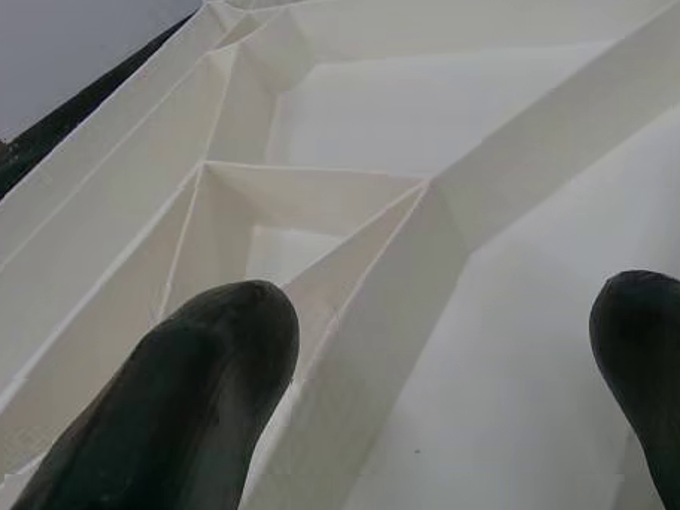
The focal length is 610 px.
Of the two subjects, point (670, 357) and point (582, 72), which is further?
point (582, 72)

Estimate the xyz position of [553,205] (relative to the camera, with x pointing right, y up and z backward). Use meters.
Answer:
(0.062, 0.015, -0.172)

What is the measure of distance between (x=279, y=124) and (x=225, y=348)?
0.715 feet

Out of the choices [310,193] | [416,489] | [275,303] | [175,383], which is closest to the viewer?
[175,383]

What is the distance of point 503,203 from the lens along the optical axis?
171 mm

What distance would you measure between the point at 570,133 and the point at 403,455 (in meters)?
0.099

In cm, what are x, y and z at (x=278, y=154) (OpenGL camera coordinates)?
(-2.6, 4.4, -26.8)

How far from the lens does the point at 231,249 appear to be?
222 mm

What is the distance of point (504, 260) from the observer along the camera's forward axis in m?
0.169

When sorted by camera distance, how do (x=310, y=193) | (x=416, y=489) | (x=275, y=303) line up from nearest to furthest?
(x=275, y=303) → (x=416, y=489) → (x=310, y=193)

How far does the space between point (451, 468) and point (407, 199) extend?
0.070 metres

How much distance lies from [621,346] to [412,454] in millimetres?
68

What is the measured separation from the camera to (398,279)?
15.5 cm

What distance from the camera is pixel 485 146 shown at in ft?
0.533

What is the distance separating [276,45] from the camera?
0.963ft

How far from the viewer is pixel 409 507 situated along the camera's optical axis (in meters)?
0.135

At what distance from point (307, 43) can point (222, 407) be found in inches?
9.77

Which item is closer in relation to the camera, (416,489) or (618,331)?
(618,331)

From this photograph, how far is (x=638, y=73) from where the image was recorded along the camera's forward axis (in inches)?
6.55

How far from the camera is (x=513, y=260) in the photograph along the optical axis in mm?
167

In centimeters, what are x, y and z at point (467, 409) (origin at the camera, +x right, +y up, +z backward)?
(3.1, -3.7, -14.3)

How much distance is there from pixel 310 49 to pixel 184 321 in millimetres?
238

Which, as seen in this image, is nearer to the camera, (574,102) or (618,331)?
(618,331)
